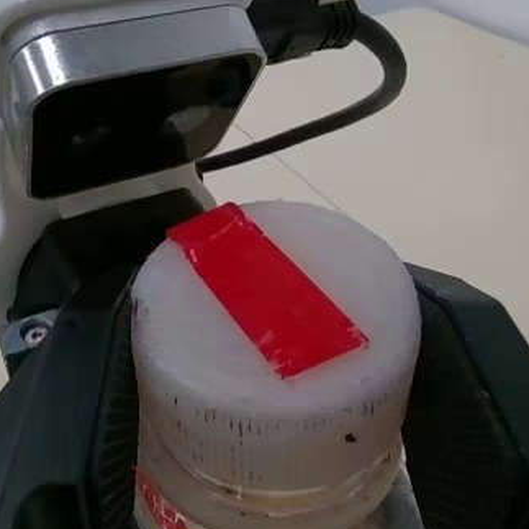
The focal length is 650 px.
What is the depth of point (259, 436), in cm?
7.2
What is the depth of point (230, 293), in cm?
8.0
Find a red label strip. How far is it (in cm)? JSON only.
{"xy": [292, 321], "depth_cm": 7.6}
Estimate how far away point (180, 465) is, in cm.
8.1
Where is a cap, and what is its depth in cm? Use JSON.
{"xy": [271, 459], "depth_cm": 7.3}
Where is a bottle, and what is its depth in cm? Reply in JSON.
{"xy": [277, 510], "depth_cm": 7.9}
